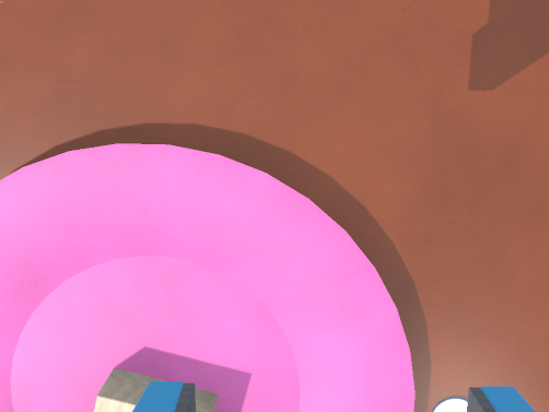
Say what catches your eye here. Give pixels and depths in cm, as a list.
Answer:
- plate (163, 309): 24.9 cm

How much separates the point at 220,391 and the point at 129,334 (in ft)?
0.146

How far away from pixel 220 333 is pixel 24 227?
0.087 m

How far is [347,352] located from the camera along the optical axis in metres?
0.244

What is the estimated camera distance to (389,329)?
9.38 inches

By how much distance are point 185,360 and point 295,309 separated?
0.051 meters

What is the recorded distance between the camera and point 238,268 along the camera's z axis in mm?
243

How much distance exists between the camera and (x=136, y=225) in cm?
23.7

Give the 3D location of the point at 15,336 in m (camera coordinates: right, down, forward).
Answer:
(-0.106, 0.053, 0.251)

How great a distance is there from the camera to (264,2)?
0.757 feet

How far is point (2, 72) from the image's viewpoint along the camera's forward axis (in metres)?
0.237

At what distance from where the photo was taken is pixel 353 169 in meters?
0.241

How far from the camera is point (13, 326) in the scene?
25.0 cm

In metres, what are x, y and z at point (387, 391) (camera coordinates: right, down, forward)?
(0.045, 0.074, 0.244)

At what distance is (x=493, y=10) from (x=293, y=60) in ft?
0.250
